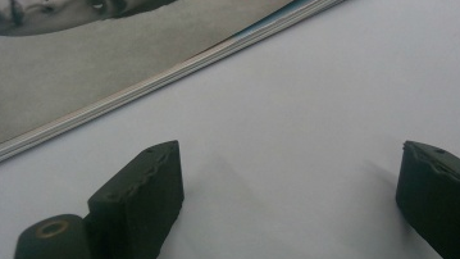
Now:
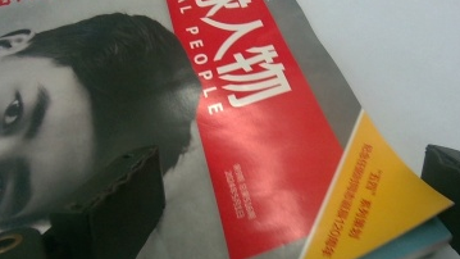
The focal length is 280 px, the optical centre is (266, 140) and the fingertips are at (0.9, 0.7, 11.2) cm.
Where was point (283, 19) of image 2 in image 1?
out of view
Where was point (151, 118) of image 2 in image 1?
[124, 4]
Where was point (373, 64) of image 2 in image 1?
out of view
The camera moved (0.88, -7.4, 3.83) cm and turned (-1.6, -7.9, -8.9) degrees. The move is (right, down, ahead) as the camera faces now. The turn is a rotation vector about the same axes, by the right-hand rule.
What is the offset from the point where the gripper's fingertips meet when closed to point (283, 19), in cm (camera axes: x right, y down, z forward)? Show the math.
Same point in image 1: out of view, so can't triangulate
Estimated depth ≈ 14.1 cm
Right of the camera = (x - centre x) × depth / focal length = (283 - 266) × 14.1 / 280 = 0.9 cm
Down from the camera = (y - centre y) × depth / focal length = (19 - 140) × 14.1 / 280 = -6.1 cm
Offset = (right, down, depth) - fingertips = (0.9, -6.1, 14.1) - (0.9, 0.7, 11.2) = (0.0, -6.8, 2.9) cm
Between the fingers? no
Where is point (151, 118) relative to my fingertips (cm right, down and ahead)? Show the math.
Same point in image 1: (124, 4)
Lens distortion: small
Corrected for the turn = (124, 4) rotated by (1.6, 7.9, 8.9) degrees = (190, -15)
Disparity in y = -15 - 118 = -133 px
Pixels from centre = -15 - 140 = -155 px
Depth = (focal length × move down - pixels from centre × move ahead) / disparity = (280 × (-7.4) - (-155) × 3.83) / (-133) = (-2072 - (-593.65)) / (-133) = -1478.35 / (-133) = 11.1 cm
Right of the camera = (x - centre x) × depth / focal length = (151 - 266) × 11.1 / 280 = -4.6 cm
Down from the camera = (y - centre y) × depth / focal length = (118 - 140) × 11.1 / 280 = -0.9 cm
Offset = (right, down, depth) - fingertips = (-4.6, -0.9, 11.1) - (0.9, 0.7, 11.2) = (-5.5, -1.6, -0.1) cm
Between the fingers? no
